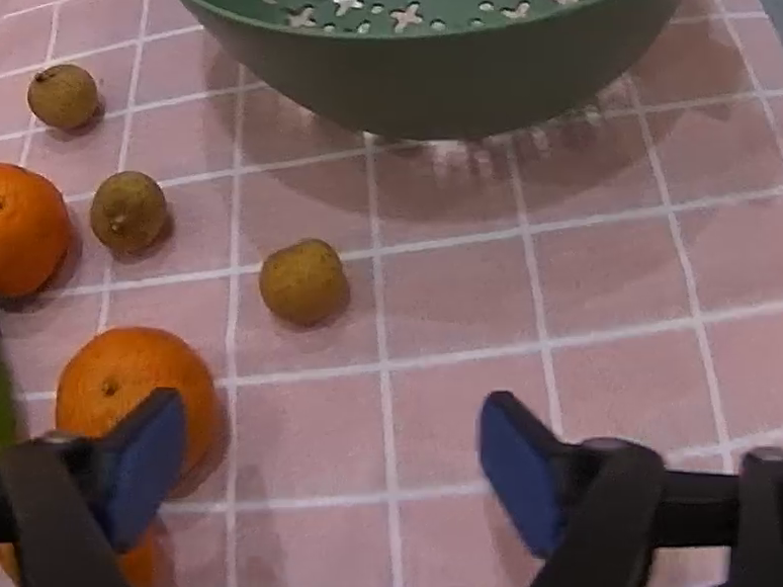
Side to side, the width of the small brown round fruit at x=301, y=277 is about 2.6 cm.
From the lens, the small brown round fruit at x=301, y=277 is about 22.0 cm away.
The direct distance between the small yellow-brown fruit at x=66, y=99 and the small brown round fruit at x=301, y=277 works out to 13.1 cm.
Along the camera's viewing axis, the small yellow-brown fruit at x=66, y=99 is 28.3 cm out.
